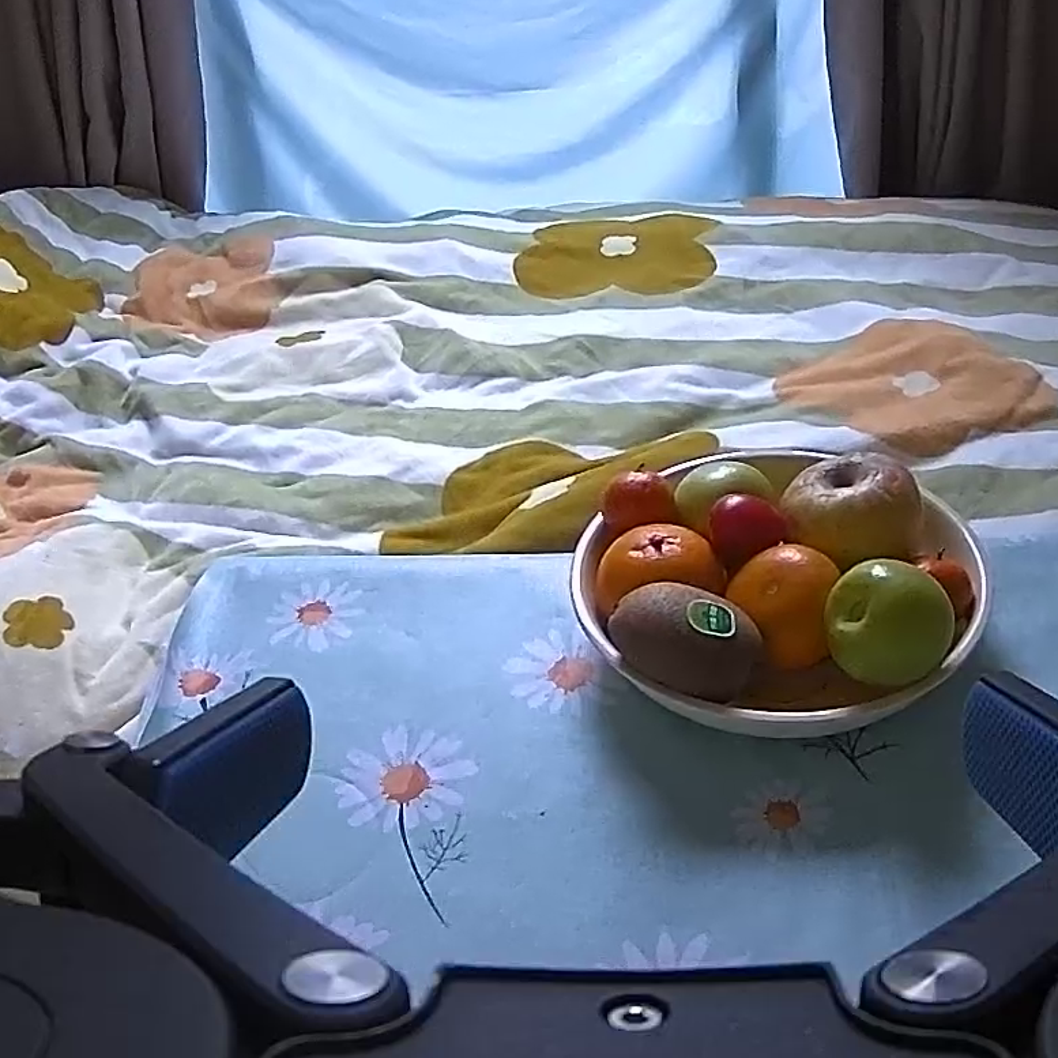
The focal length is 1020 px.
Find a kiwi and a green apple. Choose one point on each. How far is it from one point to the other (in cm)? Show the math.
Kiwi: pixel (686, 639), depth ≈ 41.2 cm
Green apple: pixel (891, 622), depth ≈ 39.9 cm
Difference across the image ≈ 8.3 cm
Depth difference = 41.2 - 39.9 = 1.3 cm
Distance = √(difference across the image² + depth difference²) = √(8.3² + 1.3²) = 8.4 cm
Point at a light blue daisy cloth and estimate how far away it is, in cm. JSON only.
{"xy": [516, 738], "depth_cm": 44.4}
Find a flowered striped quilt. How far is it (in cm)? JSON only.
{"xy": [380, 357], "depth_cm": 115.3}
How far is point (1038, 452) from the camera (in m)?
0.927
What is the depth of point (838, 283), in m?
1.250
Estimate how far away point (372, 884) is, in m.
0.377
